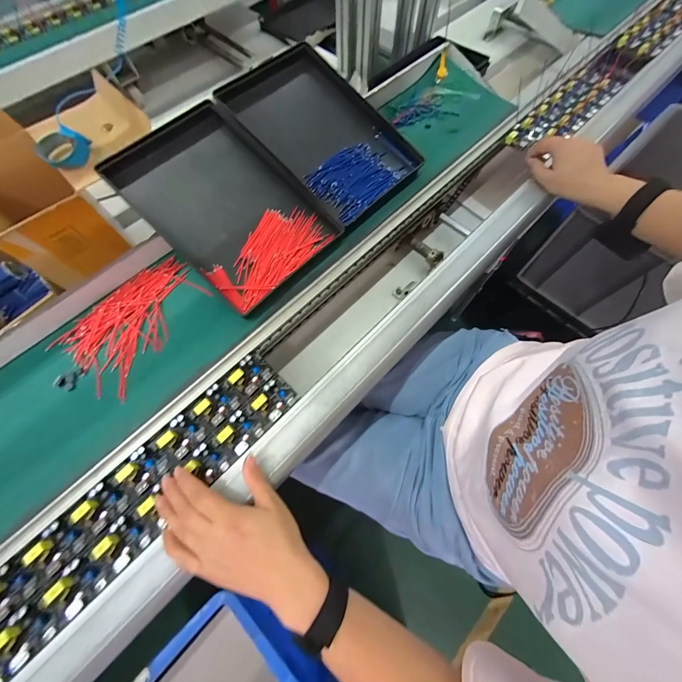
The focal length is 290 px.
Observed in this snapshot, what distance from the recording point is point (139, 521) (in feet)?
1.03

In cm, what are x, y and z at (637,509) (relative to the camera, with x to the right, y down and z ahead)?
(18.3, 10.4, 17.9)

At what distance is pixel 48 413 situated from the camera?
352mm

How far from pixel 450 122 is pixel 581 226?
15.08 inches

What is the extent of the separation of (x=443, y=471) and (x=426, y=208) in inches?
16.66

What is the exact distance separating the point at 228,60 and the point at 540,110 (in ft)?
2.54

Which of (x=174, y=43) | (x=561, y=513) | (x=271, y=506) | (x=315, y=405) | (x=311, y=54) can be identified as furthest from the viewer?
(x=174, y=43)

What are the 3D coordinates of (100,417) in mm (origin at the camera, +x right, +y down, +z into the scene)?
(-292, 92, 350)

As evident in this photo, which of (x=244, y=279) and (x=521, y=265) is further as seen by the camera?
(x=521, y=265)

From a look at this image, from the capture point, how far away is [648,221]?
388 mm

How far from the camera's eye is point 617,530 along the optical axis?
177 millimetres

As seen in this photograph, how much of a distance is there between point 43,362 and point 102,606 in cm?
28.7

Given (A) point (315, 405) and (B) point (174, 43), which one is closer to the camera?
(A) point (315, 405)

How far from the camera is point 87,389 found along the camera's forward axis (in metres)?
0.36

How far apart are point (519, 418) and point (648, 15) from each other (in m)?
1.10

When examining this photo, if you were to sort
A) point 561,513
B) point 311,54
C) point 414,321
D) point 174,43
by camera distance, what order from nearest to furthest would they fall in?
point 561,513
point 414,321
point 311,54
point 174,43

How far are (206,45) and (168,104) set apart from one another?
0.20 meters

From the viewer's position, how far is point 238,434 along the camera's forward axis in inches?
13.84

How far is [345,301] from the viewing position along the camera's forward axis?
568 mm

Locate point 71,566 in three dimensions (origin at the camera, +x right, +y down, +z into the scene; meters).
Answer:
(-0.274, 0.229, 0.294)

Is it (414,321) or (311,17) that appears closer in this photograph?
(414,321)

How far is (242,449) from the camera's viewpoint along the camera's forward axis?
0.34 metres

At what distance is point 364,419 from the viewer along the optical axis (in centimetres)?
55.1
